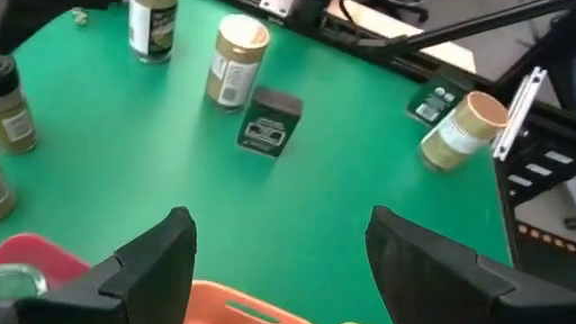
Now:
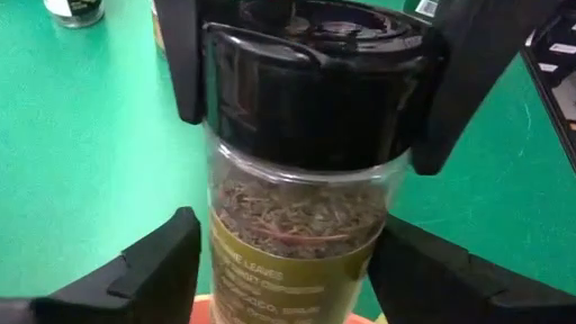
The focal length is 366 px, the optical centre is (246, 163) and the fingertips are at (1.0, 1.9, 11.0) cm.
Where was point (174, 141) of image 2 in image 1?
[194, 156]
